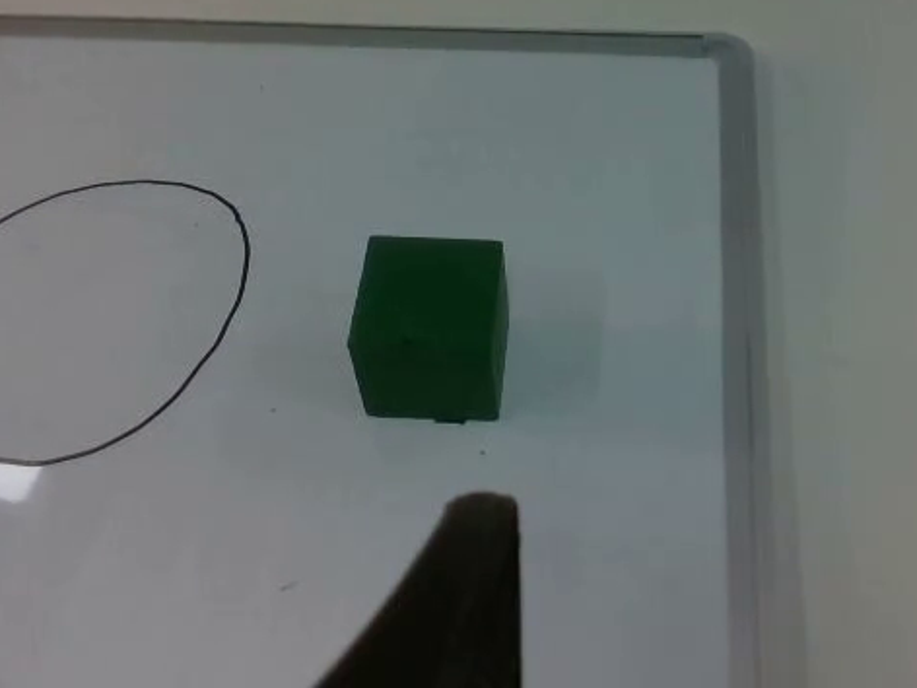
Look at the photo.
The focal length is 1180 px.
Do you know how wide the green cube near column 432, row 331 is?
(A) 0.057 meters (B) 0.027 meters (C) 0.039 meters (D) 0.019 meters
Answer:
A
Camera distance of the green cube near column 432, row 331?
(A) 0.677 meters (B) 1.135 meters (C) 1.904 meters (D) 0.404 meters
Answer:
D
